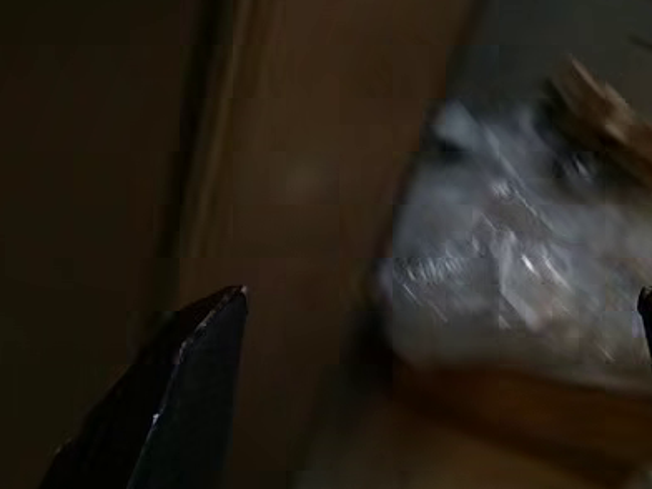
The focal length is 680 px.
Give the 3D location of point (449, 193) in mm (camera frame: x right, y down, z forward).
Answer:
(183, -74, 969)

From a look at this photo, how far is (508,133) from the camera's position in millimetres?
1032

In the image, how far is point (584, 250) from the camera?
3.107 feet

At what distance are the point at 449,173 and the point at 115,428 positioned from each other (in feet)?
3.149

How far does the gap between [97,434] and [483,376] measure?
95.9cm

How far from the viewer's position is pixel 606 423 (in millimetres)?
993

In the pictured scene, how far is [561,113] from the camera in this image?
993 millimetres

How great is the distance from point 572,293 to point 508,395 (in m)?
0.187

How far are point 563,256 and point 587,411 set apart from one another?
0.248m

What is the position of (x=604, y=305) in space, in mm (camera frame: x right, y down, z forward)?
(400, 87, 929)

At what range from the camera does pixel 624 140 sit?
95.6 centimetres

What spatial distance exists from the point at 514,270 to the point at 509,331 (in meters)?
0.085

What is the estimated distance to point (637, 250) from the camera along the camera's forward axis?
3.172 feet

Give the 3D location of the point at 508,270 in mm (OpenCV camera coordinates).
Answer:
(254, 36, 914)

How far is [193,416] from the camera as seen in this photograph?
0.088 metres

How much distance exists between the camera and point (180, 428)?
0.084 metres

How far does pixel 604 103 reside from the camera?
0.953 meters
